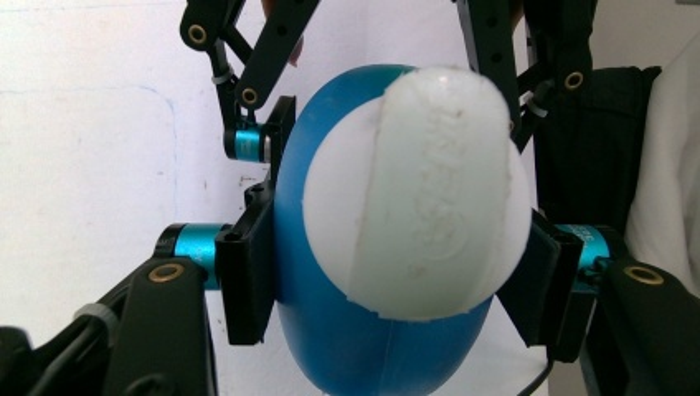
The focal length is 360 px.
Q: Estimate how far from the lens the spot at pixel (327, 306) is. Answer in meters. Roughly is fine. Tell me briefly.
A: About 0.08 m.
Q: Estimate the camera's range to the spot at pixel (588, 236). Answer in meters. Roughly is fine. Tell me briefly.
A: Maybe 0.08 m.
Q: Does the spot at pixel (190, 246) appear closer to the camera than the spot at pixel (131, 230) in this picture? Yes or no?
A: Yes.
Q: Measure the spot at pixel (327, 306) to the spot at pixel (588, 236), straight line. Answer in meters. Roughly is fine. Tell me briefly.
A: Somewhere around 0.06 m.
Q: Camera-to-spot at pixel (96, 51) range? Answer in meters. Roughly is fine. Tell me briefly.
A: 0.31 m.
